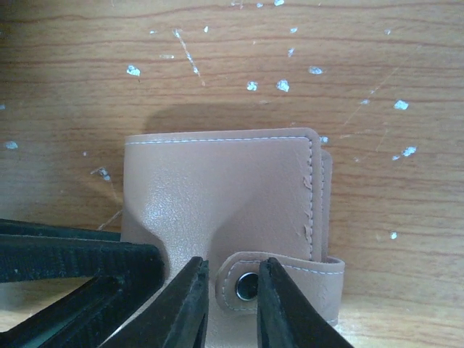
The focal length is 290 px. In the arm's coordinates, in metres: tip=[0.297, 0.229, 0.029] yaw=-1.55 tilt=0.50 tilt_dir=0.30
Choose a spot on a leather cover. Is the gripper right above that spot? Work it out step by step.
Leather cover: at (234, 199)
Going straight down, the gripper lands at: (236, 269)
Error right in the picture ≈ -0.002 m
Error up in the picture ≈ 0.023 m
Picture right, in the arm's axes = (cos(yaw), sin(yaw)) = (cos(-1.55), sin(-1.55)) = (0.021, -1.000)
Picture up, in the arm's axes = (-sin(yaw), cos(yaw)) = (1.000, 0.021)
Move = error right * picture right + error up * picture up = -0.002 * (0.021, -1.000) + 0.023 * (1.000, 0.021) = (0.023, 0.002) m
Goal = tip + move = (0.297, 0.229) + (0.023, 0.002) = (0.320, 0.231) m
Length of the move = sqrt(0.023^2 + 0.002^2) = 0.023 m
Lined up (within 0.02 m)? 0.023 >= 0.02, so no
